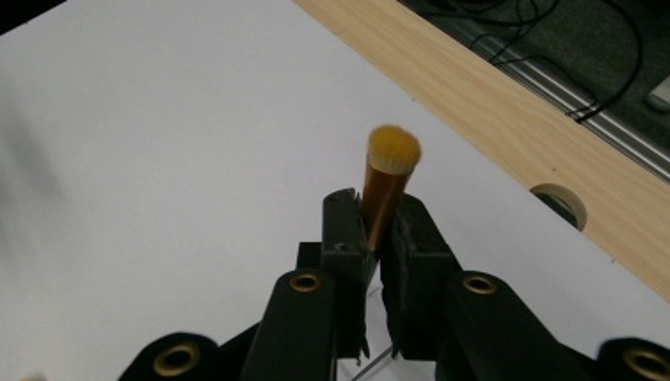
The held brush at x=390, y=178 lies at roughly 7.7 cm from the camera.
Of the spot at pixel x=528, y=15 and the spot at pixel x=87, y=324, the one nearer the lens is the spot at pixel x=87, y=324.
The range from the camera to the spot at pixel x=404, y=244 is 8.2 cm.
